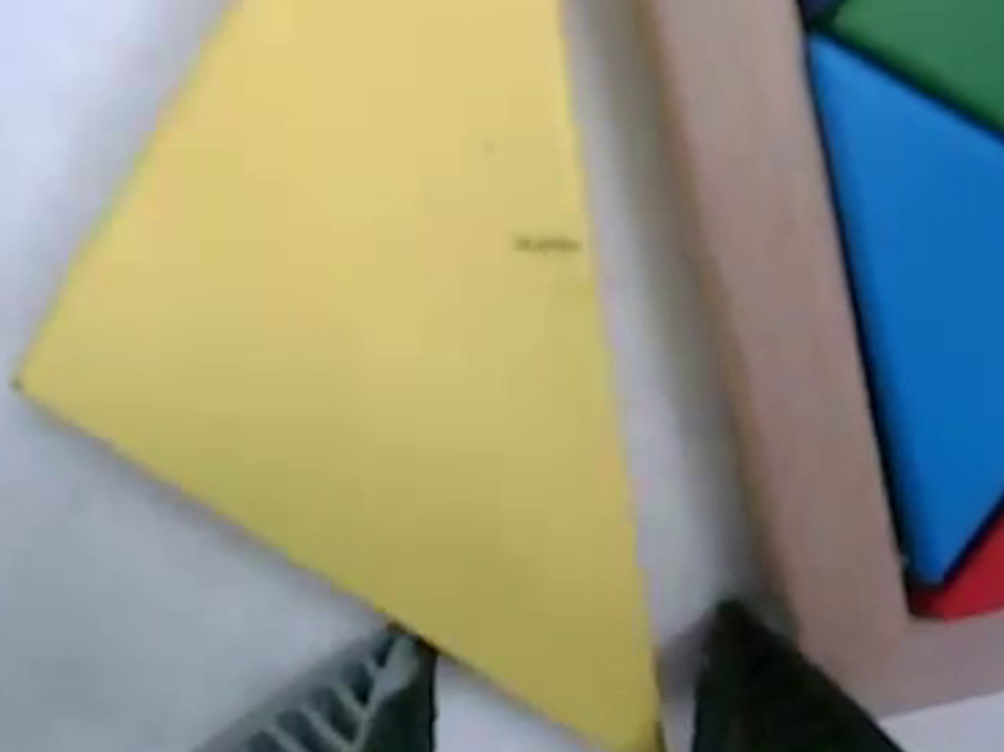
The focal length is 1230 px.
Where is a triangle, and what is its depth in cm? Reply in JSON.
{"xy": [326, 315], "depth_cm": 10.6}
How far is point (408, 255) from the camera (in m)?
0.105
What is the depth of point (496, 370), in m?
0.108
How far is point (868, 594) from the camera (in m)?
0.115
